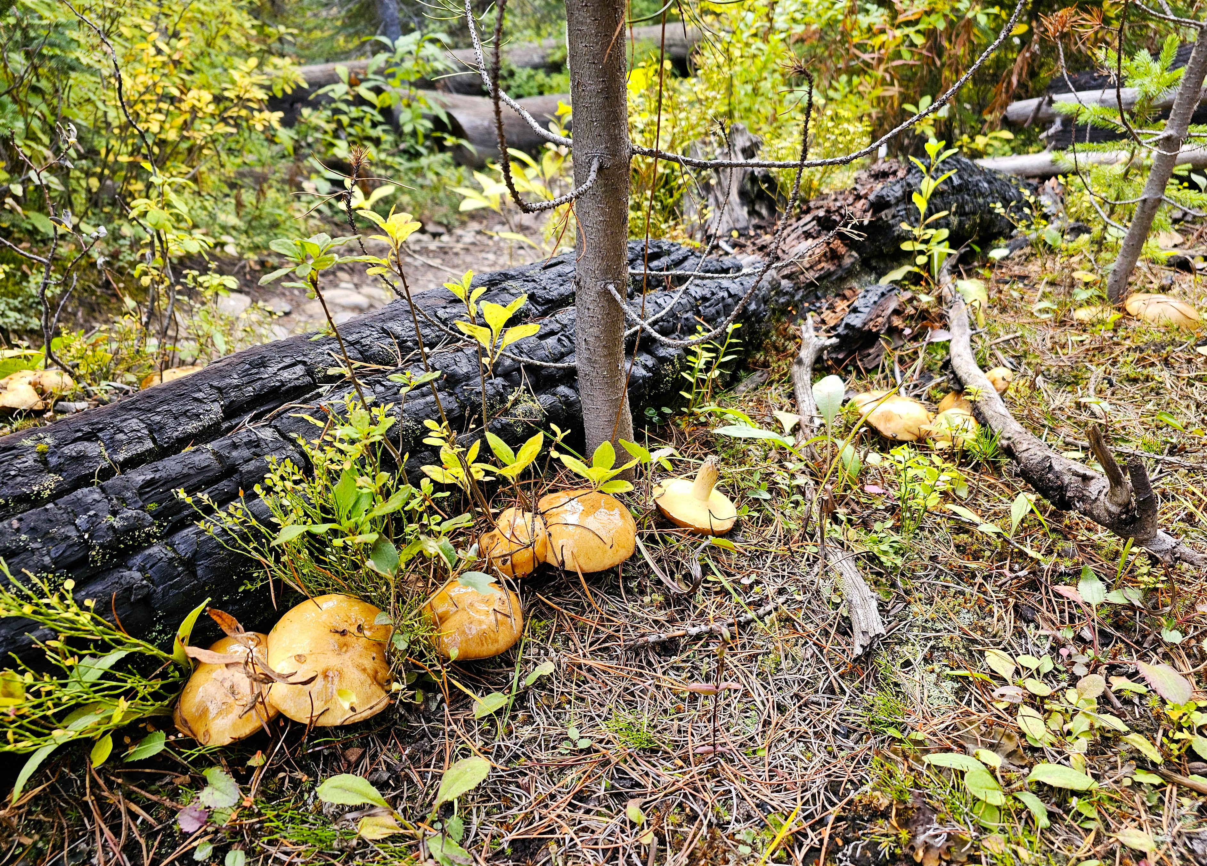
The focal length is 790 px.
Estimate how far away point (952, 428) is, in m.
0.914
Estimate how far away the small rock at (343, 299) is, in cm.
161.8
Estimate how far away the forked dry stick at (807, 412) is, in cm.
73.6
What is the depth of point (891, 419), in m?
0.920
